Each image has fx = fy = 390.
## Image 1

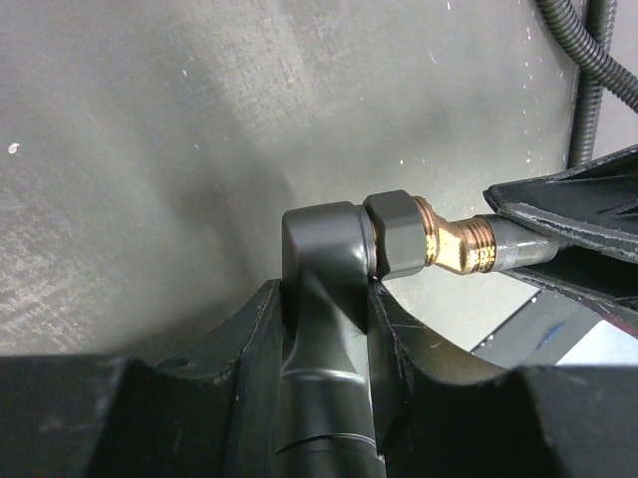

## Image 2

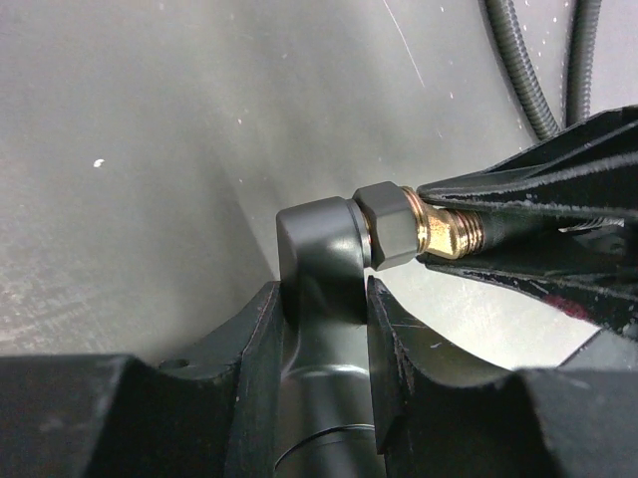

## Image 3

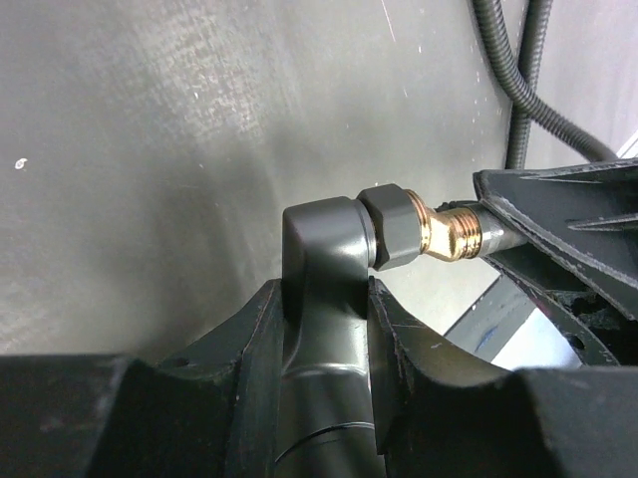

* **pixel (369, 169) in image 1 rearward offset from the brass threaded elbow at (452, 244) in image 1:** 7.4 centimeters
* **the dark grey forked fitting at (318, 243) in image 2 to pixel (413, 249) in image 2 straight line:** 3.3 centimeters
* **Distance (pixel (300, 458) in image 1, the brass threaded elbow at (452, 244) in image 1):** 8.7 centimeters
